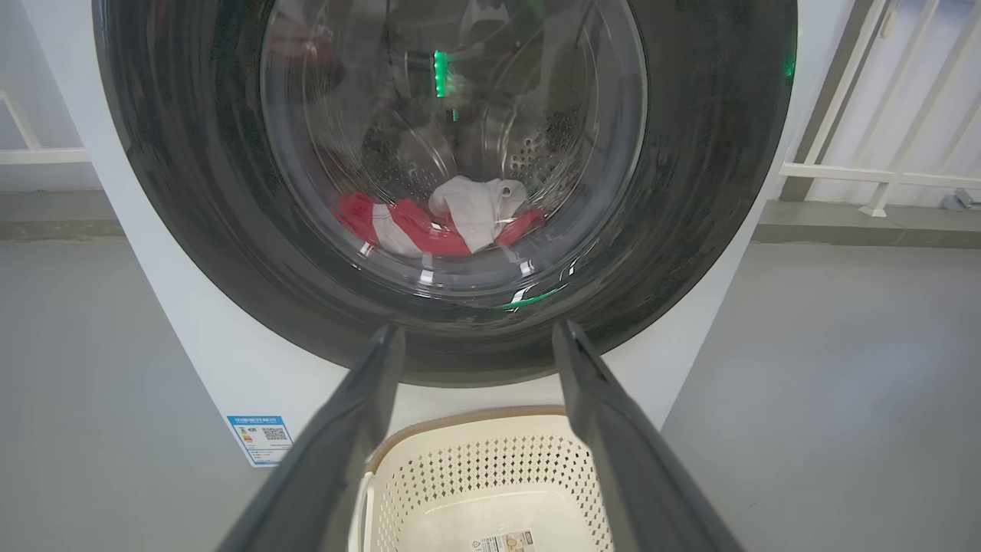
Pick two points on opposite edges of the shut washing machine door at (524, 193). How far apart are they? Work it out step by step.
True span ≈ 45.5 cm
Endpoints: (146, 193), (757, 193)
Apparent span = 757 - 146 = 611 px
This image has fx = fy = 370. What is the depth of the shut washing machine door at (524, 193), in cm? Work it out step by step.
Depth = focal length × true span / apparent span = 370 × 45.5 / 611 = 27.6 cm
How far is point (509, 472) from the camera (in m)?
0.488
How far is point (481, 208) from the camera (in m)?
0.418
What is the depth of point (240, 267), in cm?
30.1
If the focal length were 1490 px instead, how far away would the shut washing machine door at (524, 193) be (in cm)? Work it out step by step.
Depth = focal length × true span / apparent span = 1490 × 45.5 / 611 = 111.0 cm
